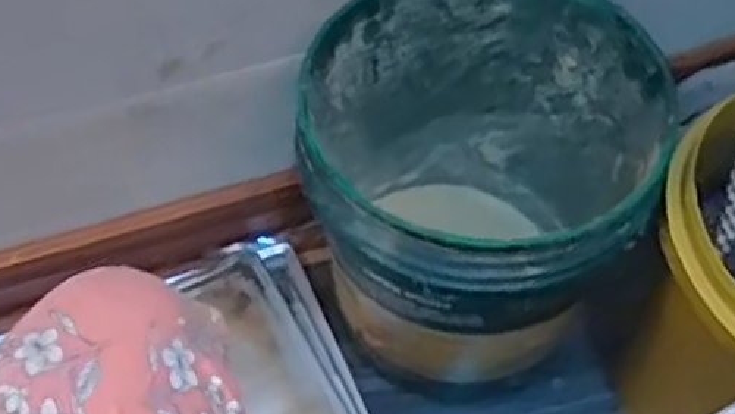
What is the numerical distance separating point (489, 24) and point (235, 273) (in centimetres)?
37.3

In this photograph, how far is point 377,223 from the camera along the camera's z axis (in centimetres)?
66.2

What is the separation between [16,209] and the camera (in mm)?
850

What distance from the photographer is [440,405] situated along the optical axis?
90.6 centimetres

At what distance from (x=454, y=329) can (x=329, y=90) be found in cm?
23.1

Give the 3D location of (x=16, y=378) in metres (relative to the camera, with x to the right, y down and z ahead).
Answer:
(-0.194, 0.095, 0.485)

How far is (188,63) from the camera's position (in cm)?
78.1

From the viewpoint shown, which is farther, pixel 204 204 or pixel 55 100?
pixel 204 204

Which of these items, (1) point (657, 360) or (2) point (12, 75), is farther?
(1) point (657, 360)

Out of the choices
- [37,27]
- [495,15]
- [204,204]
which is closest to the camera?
[37,27]

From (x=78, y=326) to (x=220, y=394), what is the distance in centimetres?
9.5

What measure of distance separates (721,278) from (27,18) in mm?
569

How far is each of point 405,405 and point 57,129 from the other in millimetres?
430

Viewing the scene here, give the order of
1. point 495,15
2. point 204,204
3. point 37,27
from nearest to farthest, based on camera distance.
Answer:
1. point 37,27
2. point 495,15
3. point 204,204

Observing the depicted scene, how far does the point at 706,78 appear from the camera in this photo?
1.040 metres

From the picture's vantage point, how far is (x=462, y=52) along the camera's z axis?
857 millimetres

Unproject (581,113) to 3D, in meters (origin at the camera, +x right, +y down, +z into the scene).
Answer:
(0.198, -0.087, 0.854)

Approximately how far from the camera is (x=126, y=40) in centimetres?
75.2

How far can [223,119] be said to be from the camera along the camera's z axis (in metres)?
0.844

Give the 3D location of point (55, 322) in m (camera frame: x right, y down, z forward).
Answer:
(-0.185, 0.068, 0.520)

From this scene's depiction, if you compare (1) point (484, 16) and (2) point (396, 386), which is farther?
(2) point (396, 386)

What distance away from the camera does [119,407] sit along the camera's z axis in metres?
0.495

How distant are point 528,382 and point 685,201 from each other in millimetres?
308
